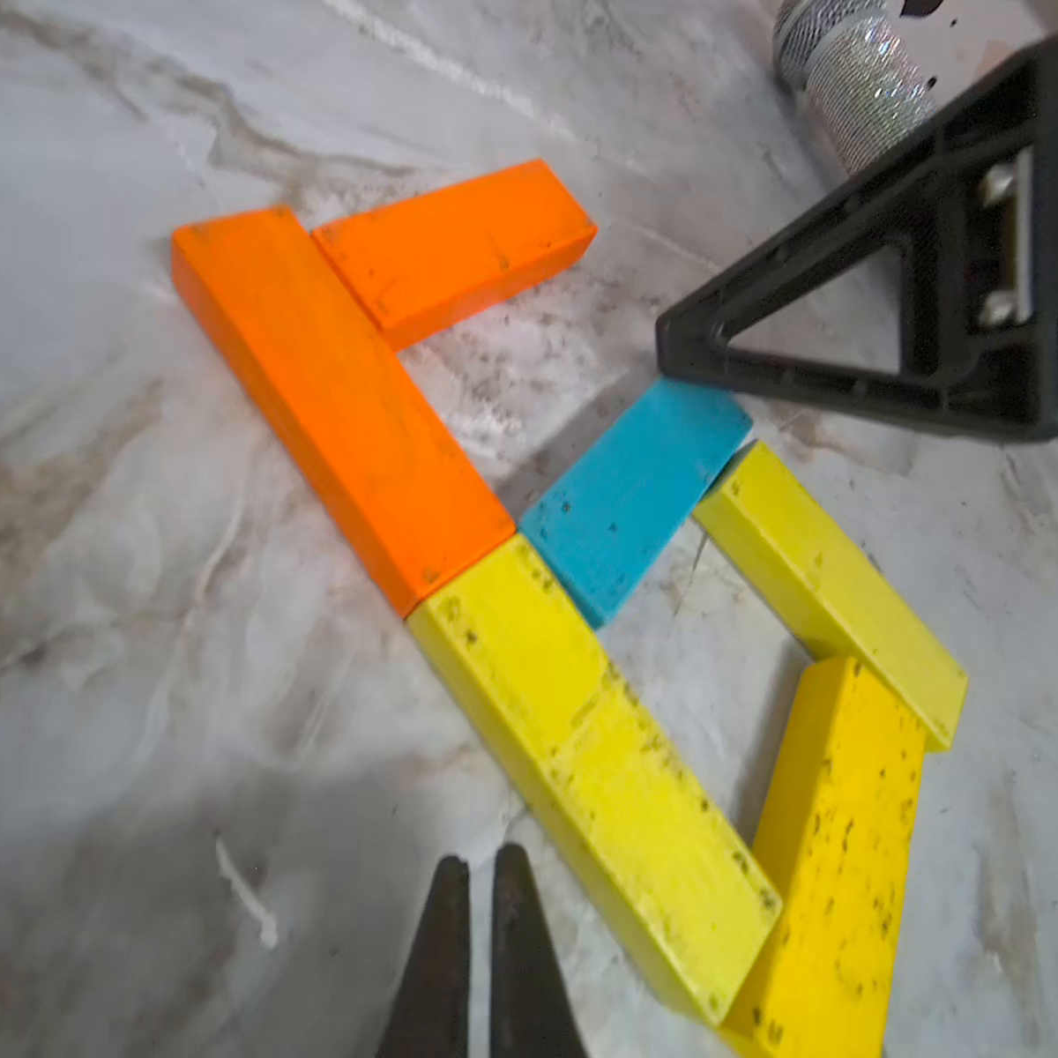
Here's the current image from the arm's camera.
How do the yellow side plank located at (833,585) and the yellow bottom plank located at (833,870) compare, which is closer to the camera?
The yellow bottom plank.
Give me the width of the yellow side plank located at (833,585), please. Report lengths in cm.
3.1 centimetres.
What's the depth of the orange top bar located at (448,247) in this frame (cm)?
15.3 centimetres.
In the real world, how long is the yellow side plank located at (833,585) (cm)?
9.1 centimetres.
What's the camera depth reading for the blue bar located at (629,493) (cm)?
14.6 centimetres.
